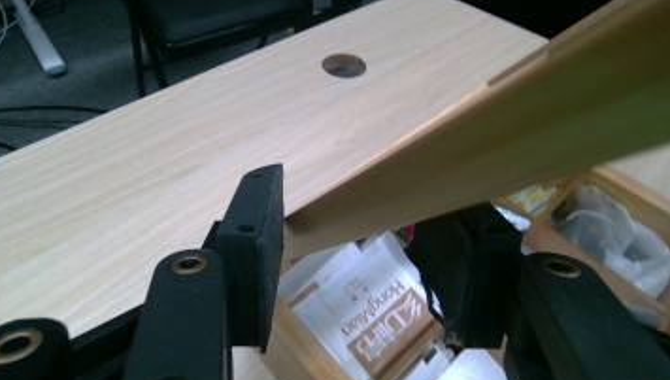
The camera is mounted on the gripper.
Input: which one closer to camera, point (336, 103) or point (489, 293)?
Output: point (489, 293)
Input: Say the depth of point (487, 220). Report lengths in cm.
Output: 8.2 cm
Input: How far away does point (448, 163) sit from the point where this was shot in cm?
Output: 6.7 cm
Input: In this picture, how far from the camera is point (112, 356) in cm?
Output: 6.4 cm
